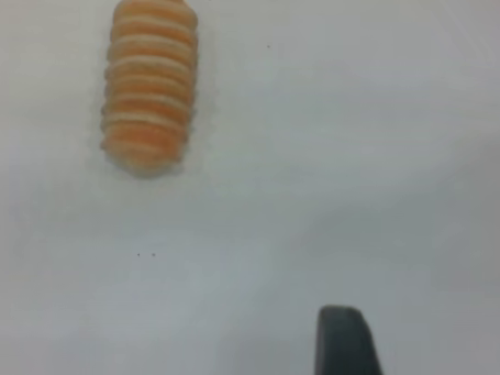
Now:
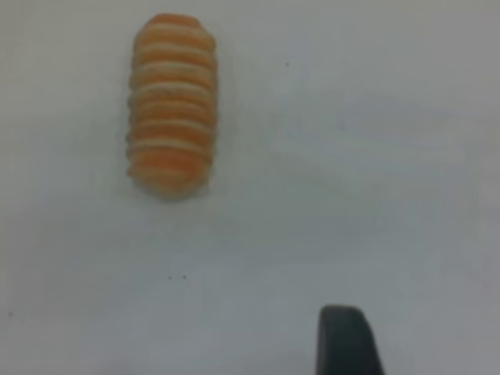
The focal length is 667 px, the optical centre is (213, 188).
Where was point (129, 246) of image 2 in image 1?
[98, 221]
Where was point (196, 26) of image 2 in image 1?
[178, 1]
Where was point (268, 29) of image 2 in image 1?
[251, 9]
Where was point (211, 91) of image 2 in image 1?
[190, 68]
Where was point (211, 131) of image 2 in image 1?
[189, 108]
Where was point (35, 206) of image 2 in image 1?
[4, 175]
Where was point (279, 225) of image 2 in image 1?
[251, 208]
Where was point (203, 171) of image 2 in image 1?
[178, 148]
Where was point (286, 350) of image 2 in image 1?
[251, 332]
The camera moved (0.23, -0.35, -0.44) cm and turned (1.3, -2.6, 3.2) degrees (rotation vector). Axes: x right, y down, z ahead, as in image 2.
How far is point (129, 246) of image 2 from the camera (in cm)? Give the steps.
Same point in image 1: (98, 221)
Lens distortion: small
Corrected for the turn = (98, 221) rotated by (-1.3, 2.6, -3.2) degrees = (131, 241)
Disparity in y = 241 - 246 = -5 px, too small to triangulate
Estimated depth: about 45.8 cm
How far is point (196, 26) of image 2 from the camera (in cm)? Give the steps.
Same point in image 1: (178, 1)
Lens distortion: small
Corrected for the turn = (178, 1) rotated by (-1.3, 2.6, -3.2) degrees = (199, 19)
Disparity in y = 19 - 26 = -7 px, too small to triangulate
Estimated depth: about 48.9 cm
